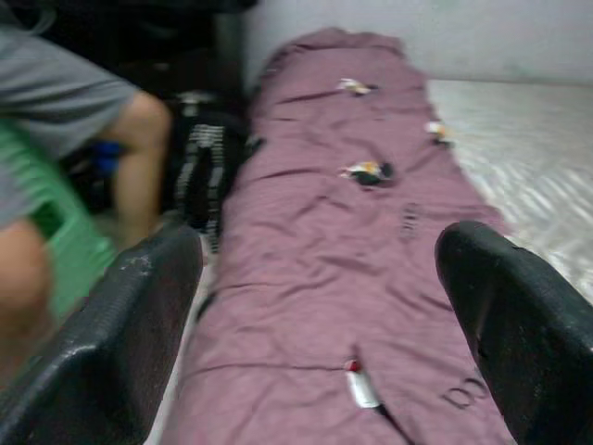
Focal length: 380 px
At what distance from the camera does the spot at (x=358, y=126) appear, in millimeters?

895 millimeters.

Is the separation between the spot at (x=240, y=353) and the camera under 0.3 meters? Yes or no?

No.

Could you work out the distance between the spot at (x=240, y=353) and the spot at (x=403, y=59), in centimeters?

121.0 centimeters.

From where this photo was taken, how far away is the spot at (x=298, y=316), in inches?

17.5 inches.

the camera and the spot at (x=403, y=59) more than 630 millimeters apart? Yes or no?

Yes.

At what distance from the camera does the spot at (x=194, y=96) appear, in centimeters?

103.6 centimeters.

